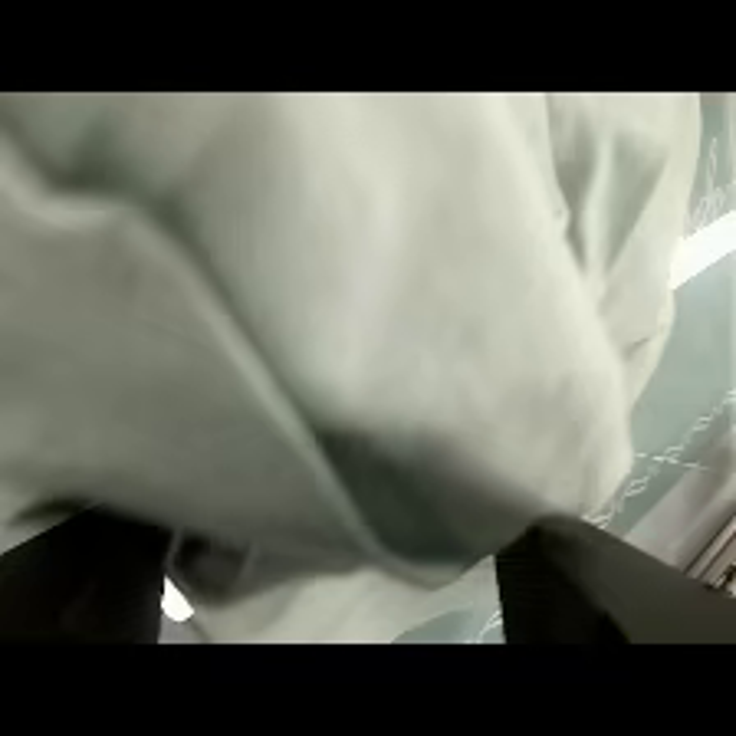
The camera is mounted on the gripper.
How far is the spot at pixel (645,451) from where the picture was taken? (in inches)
14.6 inches

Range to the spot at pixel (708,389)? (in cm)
41.3 centimetres

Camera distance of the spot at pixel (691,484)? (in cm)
41.2 centimetres

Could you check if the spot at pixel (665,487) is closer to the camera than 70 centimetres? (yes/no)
yes

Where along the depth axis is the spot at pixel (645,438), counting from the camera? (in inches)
14.6 inches

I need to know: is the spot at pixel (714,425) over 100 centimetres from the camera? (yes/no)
no

